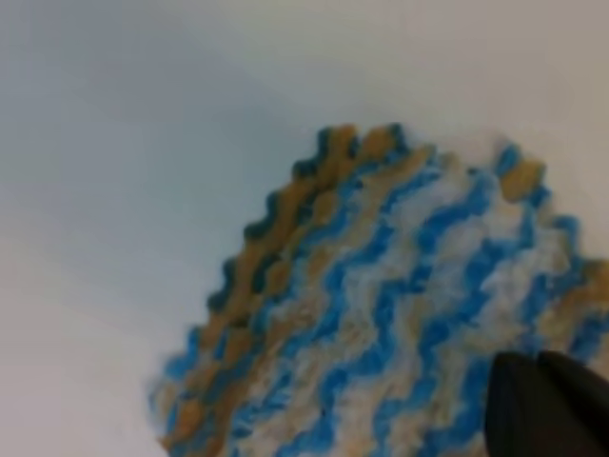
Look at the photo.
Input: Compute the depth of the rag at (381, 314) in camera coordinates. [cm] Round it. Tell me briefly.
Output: The rag at (381, 314) is at a depth of 13 centimetres.
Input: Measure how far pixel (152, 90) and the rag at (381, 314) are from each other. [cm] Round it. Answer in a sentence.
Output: The distance separating pixel (152, 90) and the rag at (381, 314) is roughly 8 centimetres.
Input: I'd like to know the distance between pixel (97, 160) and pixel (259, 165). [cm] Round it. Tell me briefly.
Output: The straight-line distance between pixel (97, 160) and pixel (259, 165) is 4 centimetres.
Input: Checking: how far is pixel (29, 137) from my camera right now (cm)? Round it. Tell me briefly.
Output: The distance between the lens and pixel (29, 137) is 15 centimetres.
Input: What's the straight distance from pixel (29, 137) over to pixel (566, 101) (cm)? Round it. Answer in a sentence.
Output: A string stretched from pixel (29, 137) to pixel (566, 101) would measure 13 centimetres.
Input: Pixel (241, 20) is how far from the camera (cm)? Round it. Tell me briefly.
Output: Measured from the camera, pixel (241, 20) is 15 centimetres away.
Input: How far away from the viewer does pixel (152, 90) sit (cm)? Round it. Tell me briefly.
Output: The camera depth at pixel (152, 90) is 15 centimetres.
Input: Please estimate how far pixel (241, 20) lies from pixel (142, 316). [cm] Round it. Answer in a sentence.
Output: A straight line from pixel (241, 20) to pixel (142, 316) would be 8 centimetres long.
